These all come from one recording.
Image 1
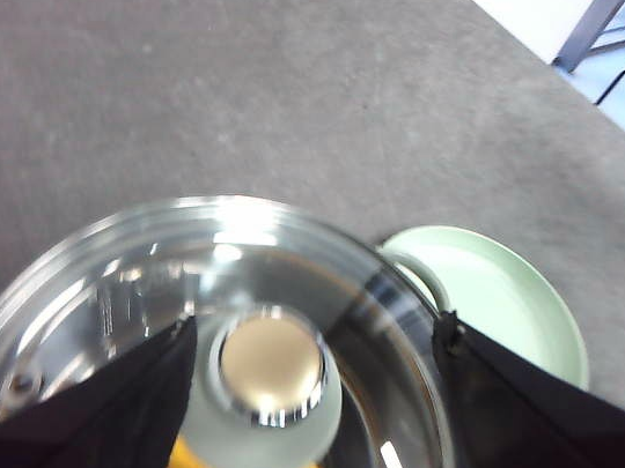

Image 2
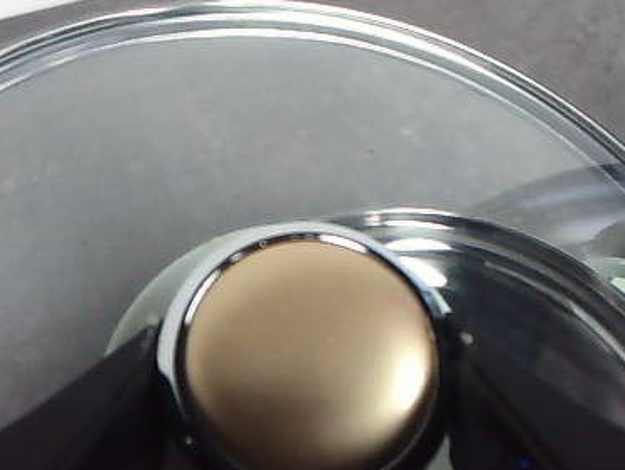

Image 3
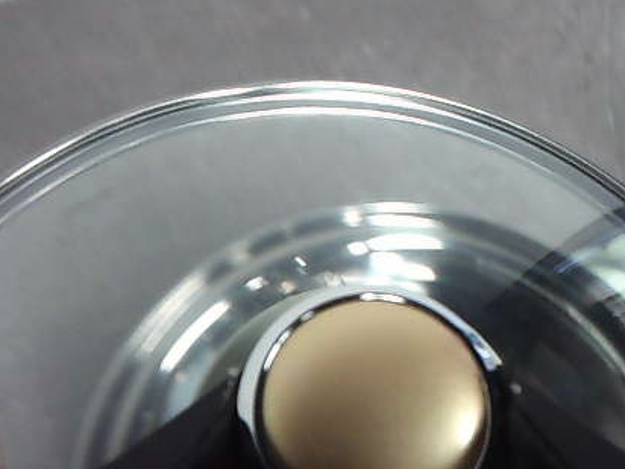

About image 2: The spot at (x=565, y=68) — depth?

I'd say 675 mm.

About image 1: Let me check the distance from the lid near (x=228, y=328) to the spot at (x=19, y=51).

That's roughly 484 mm.

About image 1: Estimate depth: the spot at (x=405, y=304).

Close to 311 mm.

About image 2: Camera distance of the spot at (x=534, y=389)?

It's roughly 103 mm from the lens.

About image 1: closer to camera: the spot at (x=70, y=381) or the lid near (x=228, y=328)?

The lid near (x=228, y=328), it seems.

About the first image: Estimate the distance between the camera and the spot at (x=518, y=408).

Its depth is about 91 mm.

